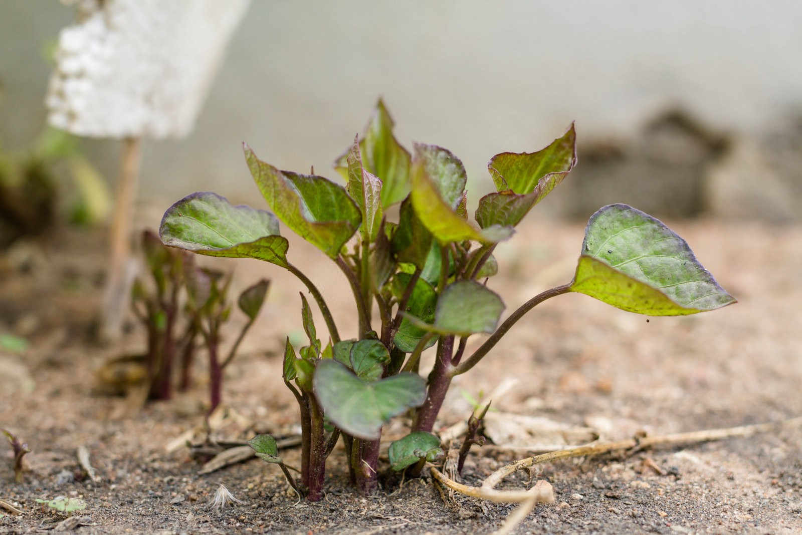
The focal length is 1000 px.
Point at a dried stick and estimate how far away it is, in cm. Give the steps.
Pixel: (122, 236)
Opposite edges: (111, 336), (132, 137)
Size in the image = sqrt((132 - 111)**2 + (336 - 137)**2) = 200 px
Real size ~ 9.4 cm
Distance = focal length * real size / size in the image = 1000 * 9.4 / 200 = 47.0 cm
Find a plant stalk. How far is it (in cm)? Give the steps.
Pixel: (508, 327)
Opposite edges: (450, 375), (569, 284)
Size in the image = sqrt((569 - 450)**2 + (375 - 284)**2) = 150 px
Real size ~ 4.1 cm
Distance = focal length * real size / size in the image = 1000 * 4.1 / 150 = 27.3 cm
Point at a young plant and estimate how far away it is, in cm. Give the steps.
Pixel: (420, 278)
Opposite edges: (164, 241), (689, 249)
Size in the image = sqrt((689 - 164)**2 + (249 - 241)**2) = 525 px
Real size ~ 14.1 cm
Distance = focal length * real size / size in the image = 1000 * 14.1 / 525 = 26.9 cm
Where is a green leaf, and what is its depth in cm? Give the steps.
Pixel: (642, 267)
Opposite edges: (585, 238), (729, 304)
Size in the image = sqrt((729 - 585)**2 + (304 - 238)**2) = 158 px
Real size ~ 4.2 cm
Distance = focal length * real size / size in the image = 1000 * 4.2 / 158 = 26.6 cm
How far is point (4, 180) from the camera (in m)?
0.559
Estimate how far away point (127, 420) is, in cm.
37.0
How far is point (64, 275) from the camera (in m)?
0.545
